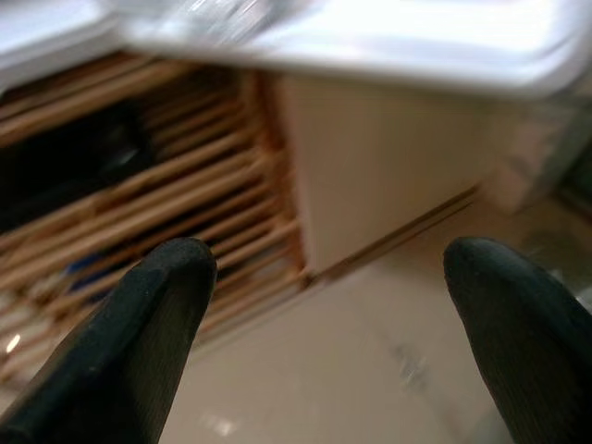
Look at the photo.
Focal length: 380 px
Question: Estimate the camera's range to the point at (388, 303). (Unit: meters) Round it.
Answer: 0.87 meters

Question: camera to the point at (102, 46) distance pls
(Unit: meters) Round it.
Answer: 0.39 meters

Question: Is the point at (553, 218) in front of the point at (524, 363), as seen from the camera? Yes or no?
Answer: No

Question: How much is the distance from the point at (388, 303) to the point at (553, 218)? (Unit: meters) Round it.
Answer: 0.46 meters

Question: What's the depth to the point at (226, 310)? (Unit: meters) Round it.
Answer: 0.91 meters

